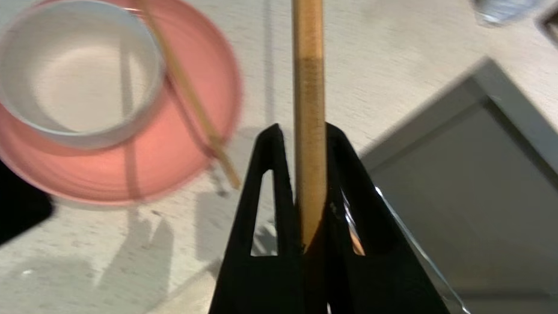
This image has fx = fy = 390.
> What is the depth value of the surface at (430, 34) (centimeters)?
43.5 cm
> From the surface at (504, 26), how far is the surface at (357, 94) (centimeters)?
21.9 cm
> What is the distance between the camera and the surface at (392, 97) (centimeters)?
40.1 cm
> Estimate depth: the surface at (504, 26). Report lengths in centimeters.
46.0 cm
